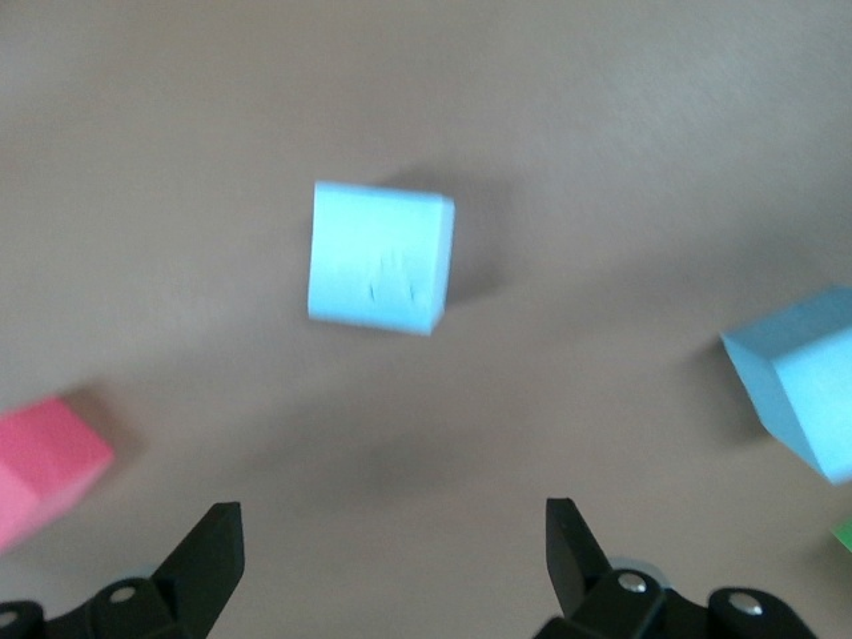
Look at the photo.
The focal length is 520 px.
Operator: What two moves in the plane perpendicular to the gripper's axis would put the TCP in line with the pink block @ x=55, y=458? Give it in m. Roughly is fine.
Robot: Move the gripper 0.22 meters left and 0.04 meters down.
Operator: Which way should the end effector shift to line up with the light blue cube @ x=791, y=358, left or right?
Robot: I'm going with right.
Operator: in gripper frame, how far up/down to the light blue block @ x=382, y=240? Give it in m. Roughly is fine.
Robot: Shift 0.09 meters up.
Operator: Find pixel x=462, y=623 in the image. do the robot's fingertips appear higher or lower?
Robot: The robot's fingertips are higher in the image.
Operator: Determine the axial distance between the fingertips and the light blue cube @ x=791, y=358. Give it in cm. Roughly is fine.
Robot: About 6 centimeters along the axis.
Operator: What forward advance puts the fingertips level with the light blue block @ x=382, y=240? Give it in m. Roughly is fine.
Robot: 0.08 meters more.
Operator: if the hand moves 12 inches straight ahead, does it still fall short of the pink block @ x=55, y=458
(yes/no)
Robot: No.
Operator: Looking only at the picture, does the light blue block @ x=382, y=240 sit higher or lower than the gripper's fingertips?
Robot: The light blue block @ x=382, y=240 is higher in the picture.
